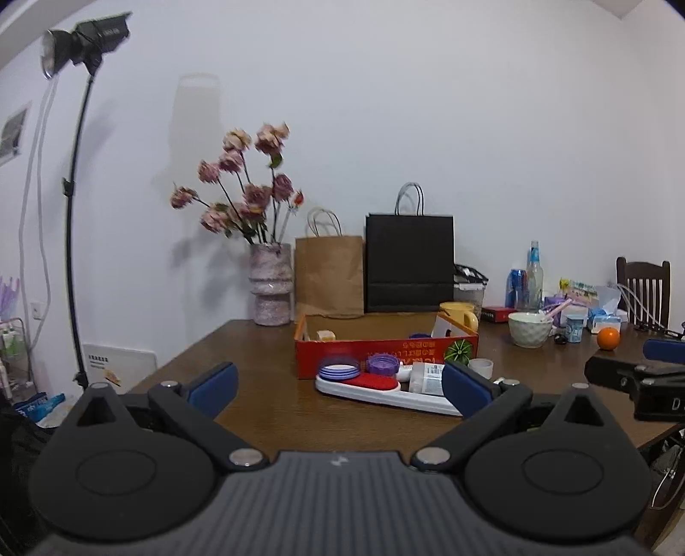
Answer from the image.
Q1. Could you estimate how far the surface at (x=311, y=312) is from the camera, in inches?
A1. approximately 37.7in

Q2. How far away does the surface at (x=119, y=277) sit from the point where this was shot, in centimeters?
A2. approximately 102.7cm

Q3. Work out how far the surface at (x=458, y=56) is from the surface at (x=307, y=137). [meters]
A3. approximately 0.674m

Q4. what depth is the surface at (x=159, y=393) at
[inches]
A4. approximately 3.3in

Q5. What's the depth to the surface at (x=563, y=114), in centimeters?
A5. approximately 92.8cm

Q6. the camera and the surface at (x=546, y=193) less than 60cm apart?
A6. no

